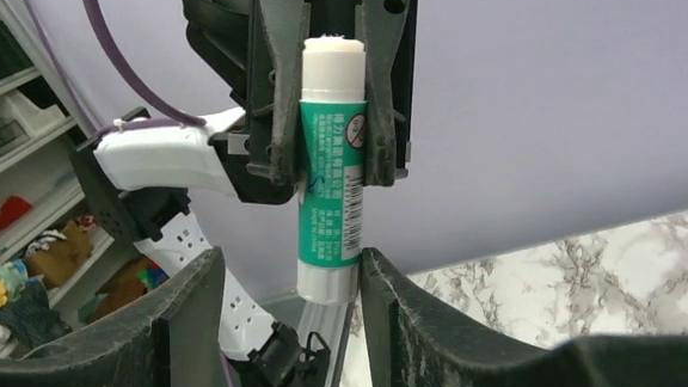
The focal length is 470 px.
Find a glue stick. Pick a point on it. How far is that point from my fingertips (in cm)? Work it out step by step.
Where the fingertips would meet: pixel (291, 257), depth ≈ 14.9 cm
Glue stick: pixel (333, 103), depth ≈ 12.2 cm
Ahead = object depth - fingertip depth = 12.2 - 14.9 = -2.7 cm
Right of the fingertips ≈ 1.2 cm
Down from the fingertips ≈ -4.3 cm
Distance = sqrt(ahead^2 + right^2 + down^2) = sqrt((-2.7)^2 + 1.2^2 + (-4.3)^2) = 5.2 cm
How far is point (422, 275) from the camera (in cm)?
79.1
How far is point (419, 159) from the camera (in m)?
0.74
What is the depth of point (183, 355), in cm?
9.9
